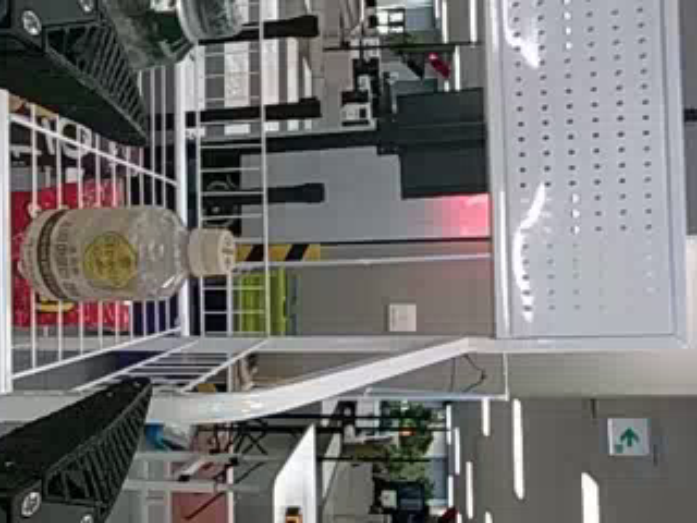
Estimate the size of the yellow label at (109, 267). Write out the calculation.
Real span ≈ 3.4 cm
Edge pixels: (109, 234), (109, 288)
Apparent span = 288 - 234 = 54 px
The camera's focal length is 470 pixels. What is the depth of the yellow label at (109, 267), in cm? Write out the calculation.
Distance = focal length · real span / apparent span = 470 · 3.4 / 54 = 29.6 cm
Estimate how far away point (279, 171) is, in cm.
235.3
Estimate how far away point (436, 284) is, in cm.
212.7
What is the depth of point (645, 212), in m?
0.480
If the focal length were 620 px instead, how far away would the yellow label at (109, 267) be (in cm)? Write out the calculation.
Distance = focal length · real span / apparent span = 620 · 3.4 / 54 = 39.0 cm
